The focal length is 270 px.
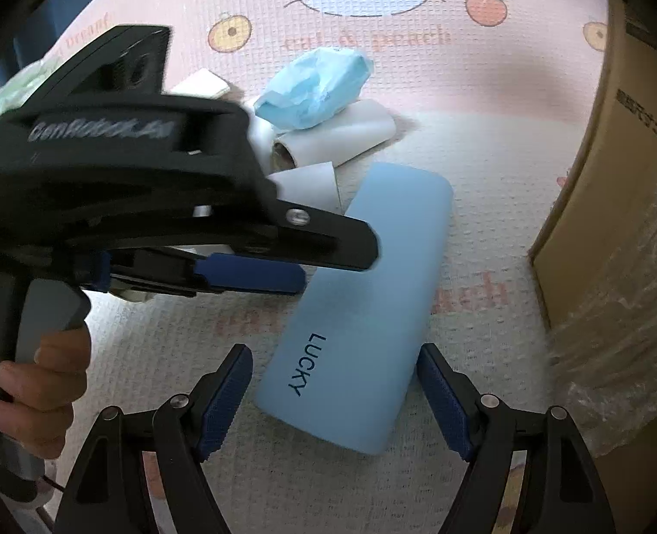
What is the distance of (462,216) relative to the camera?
148 mm

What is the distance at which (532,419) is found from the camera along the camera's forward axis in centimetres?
5.5

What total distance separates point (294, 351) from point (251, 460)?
59 millimetres

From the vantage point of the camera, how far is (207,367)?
12.6 cm

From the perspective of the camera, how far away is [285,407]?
9.2 centimetres

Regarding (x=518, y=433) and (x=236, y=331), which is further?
(x=236, y=331)

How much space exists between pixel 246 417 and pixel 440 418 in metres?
0.087

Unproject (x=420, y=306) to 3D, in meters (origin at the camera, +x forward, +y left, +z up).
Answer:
(0.108, -0.039, -0.017)

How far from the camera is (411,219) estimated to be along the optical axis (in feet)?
0.423

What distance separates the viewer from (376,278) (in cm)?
11.6

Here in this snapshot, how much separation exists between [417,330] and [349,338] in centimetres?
2.9

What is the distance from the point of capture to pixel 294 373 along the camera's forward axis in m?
0.099

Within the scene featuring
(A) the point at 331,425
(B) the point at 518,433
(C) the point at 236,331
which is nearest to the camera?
(B) the point at 518,433

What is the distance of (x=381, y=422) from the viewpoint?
0.284 ft

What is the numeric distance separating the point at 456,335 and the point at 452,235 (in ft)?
0.199

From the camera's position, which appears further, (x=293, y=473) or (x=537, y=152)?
(x=537, y=152)

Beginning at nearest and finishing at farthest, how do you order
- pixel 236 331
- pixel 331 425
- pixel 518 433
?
pixel 518 433 < pixel 331 425 < pixel 236 331

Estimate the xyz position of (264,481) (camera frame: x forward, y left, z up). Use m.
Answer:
(0.088, 0.029, -0.096)

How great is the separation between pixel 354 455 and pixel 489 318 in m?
0.089

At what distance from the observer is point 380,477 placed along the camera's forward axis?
0.272 feet

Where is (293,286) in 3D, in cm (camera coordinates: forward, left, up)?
(13.5, 1.8, -1.0)

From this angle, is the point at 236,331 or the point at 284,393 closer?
the point at 284,393

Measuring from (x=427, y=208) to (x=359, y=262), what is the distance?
2.51 inches
